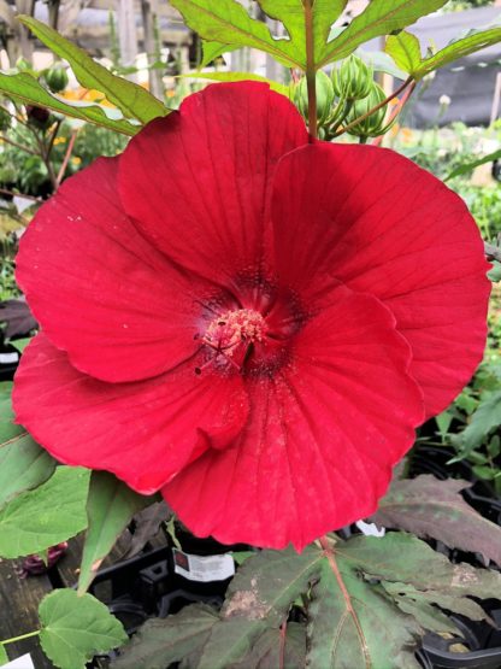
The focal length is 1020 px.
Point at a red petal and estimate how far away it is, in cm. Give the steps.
Position in the image: (388, 251)
Opposite edges: (296, 152), (479, 359)
Size in pixels = √((479 − 296)² + (359 − 152)²) = 276 px
Actual size ≈ 12.0 cm
Distance from the camera = focal length × actual size / size in pixels = 1020 × 12.0 / 276 = 44.3 cm
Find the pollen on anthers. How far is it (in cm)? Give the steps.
Position in the image: (233, 336)
Opposite edges: (195, 368), (259, 314)
Size in pixels = √((259 − 195)² + (368 − 314)²) = 84 px
Actual size ≈ 4.2 cm
Distance from the camera = focal length × actual size / size in pixels = 1020 × 4.2 / 84 = 51.0 cm
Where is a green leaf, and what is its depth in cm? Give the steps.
Position in the image: (99, 76)
Opposite edges: (18, 17), (155, 117)
Size in pixels = √((155 − 18)² + (117 − 17)²) = 170 px
Actual size ≈ 7.8 cm
Distance from the camera = focal length × actual size / size in pixels = 1020 × 7.8 / 170 = 46.8 cm
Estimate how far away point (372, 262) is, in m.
0.456
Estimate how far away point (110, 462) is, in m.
0.432
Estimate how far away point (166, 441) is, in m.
0.449
